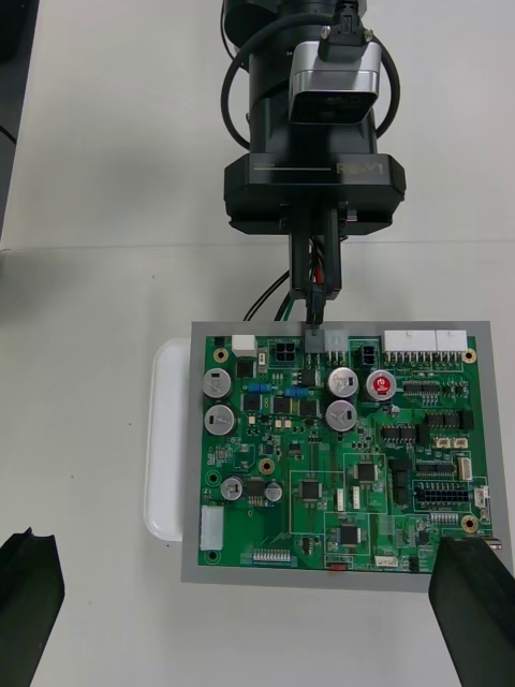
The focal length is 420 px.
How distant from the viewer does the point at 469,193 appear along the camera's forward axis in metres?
0.443

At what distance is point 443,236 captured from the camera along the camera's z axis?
0.435 metres

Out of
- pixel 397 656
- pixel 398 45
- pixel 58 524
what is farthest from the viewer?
pixel 398 45

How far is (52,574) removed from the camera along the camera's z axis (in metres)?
0.091

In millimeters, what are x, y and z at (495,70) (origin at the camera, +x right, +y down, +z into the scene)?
(276, -312, 474)

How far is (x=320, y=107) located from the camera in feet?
0.741

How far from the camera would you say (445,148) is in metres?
0.457

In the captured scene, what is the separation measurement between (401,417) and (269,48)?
25.5 cm

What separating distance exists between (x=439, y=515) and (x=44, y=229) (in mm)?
477

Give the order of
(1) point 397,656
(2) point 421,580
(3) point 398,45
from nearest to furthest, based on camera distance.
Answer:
(2) point 421,580
(1) point 397,656
(3) point 398,45

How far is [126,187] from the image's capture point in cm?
48.0

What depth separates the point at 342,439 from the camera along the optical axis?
25.5 centimetres

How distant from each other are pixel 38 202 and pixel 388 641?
22.52 inches

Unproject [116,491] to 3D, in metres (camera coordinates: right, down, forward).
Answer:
(-0.131, 0.142, 0.406)

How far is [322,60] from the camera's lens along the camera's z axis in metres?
0.203

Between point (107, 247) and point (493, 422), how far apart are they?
402mm

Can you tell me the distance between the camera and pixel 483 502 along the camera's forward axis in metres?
0.239

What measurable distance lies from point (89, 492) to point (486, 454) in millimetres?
346

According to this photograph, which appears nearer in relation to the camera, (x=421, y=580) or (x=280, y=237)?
(x=421, y=580)

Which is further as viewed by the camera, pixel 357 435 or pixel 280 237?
pixel 280 237

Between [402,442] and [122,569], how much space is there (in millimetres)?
293

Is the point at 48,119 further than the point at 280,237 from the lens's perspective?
Yes

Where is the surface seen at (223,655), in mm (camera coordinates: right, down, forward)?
(-25, 273, 366)
